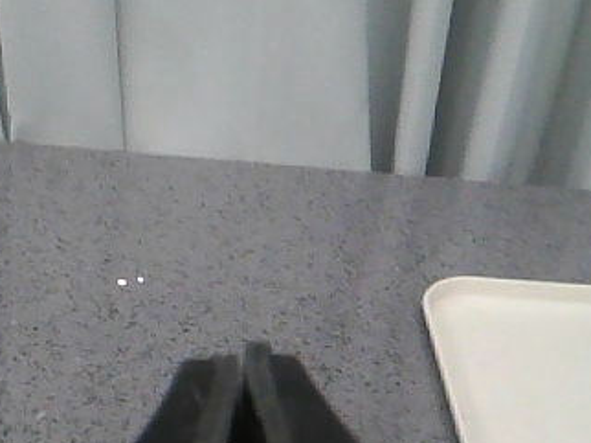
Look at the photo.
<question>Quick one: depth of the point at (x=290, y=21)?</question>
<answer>~24.1 inches</answer>
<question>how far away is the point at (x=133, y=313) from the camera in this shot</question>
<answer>~19.3 inches</answer>
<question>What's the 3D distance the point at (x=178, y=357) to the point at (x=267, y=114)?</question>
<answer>~9.5 inches</answer>
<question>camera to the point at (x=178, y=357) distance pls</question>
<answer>~18.2 inches</answer>
